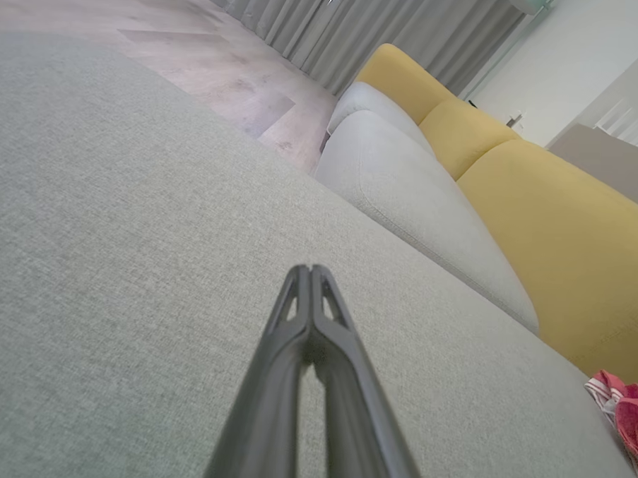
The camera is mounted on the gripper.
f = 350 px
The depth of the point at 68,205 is 18.3 cm.
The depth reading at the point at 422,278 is 39.3 cm.
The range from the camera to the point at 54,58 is 29.1 cm.
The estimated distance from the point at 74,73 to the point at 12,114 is 10.6 cm.
